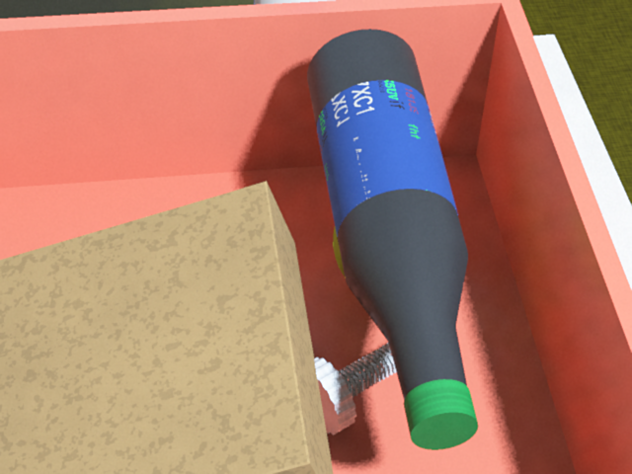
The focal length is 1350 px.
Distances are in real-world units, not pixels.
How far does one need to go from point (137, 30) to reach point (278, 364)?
0.261m

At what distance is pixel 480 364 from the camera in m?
0.725

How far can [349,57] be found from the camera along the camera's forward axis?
698mm

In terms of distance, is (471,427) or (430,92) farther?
(430,92)

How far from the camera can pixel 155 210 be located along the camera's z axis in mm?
796

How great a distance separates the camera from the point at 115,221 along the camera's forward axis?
0.789 m

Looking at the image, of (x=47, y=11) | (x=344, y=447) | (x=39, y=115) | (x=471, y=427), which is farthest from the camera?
(x=47, y=11)

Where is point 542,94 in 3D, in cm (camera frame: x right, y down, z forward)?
(11.8, -7.4, 70.1)

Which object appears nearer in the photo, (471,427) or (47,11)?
(471,427)

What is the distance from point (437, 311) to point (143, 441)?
14.9 cm

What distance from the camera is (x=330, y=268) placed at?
2.525 feet

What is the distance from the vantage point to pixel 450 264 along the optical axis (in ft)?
2.041

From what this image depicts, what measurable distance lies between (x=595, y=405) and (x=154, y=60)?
1.004ft

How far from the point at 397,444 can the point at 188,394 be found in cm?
17.2

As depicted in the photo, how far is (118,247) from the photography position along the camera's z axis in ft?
2.009

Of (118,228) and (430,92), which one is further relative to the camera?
(430,92)

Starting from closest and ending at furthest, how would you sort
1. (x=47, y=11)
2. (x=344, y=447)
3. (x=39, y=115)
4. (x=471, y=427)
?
(x=471, y=427) → (x=344, y=447) → (x=39, y=115) → (x=47, y=11)

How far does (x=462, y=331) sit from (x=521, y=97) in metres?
0.132

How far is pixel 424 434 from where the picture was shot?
58.3cm

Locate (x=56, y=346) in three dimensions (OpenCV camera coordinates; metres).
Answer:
(-0.113, 0.048, 0.586)

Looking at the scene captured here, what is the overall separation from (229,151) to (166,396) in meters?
0.281

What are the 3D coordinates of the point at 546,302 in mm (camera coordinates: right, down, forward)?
(122, 35, 709)

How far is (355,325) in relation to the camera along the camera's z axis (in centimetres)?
74.1
